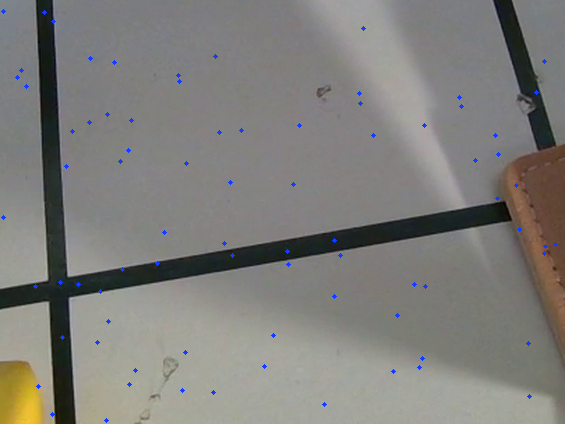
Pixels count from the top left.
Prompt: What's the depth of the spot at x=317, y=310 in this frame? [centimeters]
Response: 10.4

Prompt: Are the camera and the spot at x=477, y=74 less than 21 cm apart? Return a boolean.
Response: True

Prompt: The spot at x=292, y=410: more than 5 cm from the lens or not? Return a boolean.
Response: True

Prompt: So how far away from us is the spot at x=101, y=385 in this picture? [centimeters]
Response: 10.5

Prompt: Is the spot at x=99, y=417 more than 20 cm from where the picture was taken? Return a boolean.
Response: False

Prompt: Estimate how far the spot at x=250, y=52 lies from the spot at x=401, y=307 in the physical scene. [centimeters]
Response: 6.1

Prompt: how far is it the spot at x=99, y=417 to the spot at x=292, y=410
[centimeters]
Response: 3.6

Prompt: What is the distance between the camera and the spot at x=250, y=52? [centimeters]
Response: 11.7

